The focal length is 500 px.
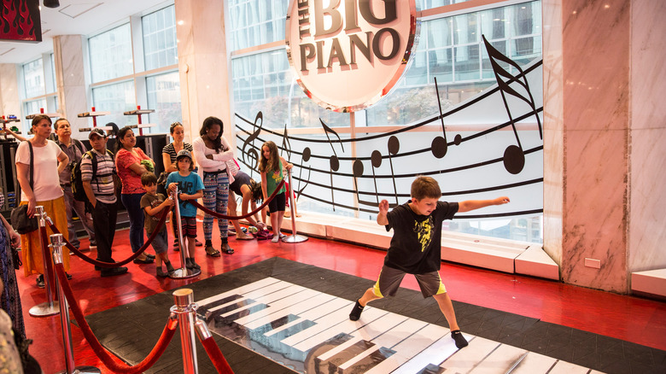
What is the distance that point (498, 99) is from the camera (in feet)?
17.3

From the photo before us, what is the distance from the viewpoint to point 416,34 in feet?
18.7

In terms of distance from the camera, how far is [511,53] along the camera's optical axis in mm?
5145

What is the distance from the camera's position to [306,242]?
267 inches

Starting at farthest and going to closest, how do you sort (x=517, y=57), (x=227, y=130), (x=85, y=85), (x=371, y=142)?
(x=85, y=85), (x=227, y=130), (x=371, y=142), (x=517, y=57)

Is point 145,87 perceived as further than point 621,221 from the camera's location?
Yes

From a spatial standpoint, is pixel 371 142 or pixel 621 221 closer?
pixel 621 221

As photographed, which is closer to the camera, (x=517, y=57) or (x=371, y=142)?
(x=517, y=57)

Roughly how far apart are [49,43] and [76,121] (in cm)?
273

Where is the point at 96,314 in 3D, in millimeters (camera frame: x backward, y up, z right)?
(-4457, -1130, -2091)

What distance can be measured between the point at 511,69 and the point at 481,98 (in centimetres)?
43

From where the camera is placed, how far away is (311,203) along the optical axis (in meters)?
7.67

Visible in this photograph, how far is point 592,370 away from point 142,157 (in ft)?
17.6

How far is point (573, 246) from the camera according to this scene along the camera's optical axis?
4.63 meters

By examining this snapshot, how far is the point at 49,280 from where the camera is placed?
168 inches

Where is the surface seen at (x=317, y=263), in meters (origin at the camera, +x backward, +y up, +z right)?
(-5.77, -0.88, -0.18)

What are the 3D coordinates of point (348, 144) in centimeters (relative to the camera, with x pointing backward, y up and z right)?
(-684, 57, 21)

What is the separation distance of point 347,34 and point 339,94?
761 millimetres

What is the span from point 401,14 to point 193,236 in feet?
11.3

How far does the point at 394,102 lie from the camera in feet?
20.4

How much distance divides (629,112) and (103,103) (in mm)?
12719

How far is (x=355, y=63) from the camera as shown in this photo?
251 inches

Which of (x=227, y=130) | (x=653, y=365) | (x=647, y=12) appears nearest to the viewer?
(x=653, y=365)
